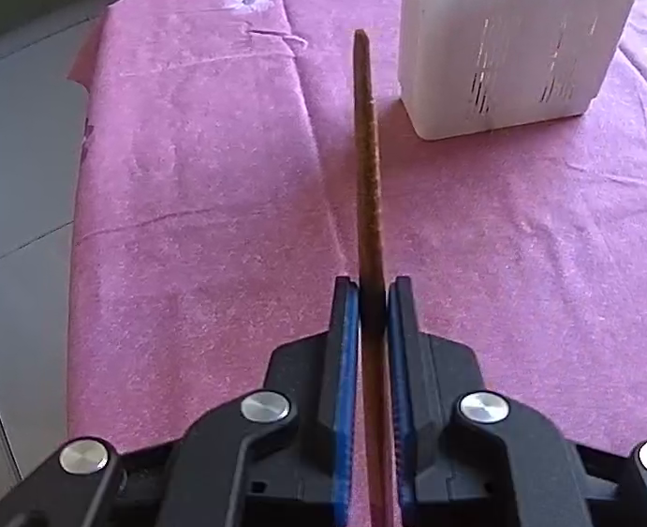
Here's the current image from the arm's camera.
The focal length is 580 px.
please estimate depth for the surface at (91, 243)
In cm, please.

32.1

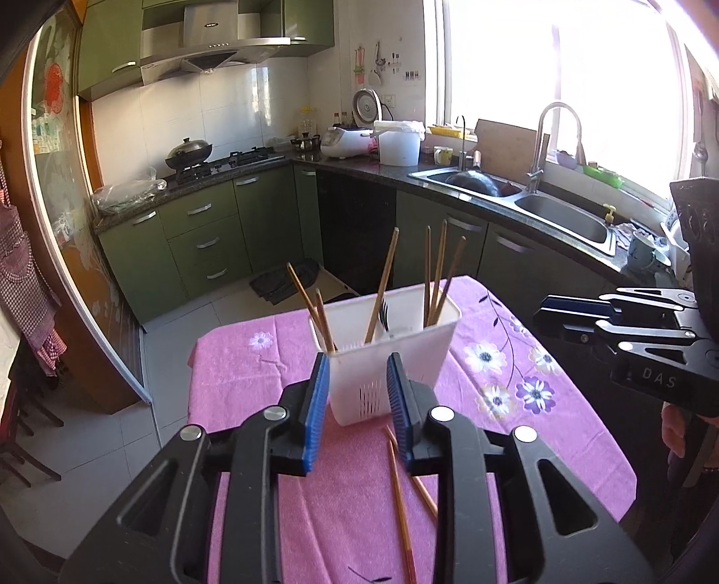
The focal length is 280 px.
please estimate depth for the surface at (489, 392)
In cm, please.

35.2

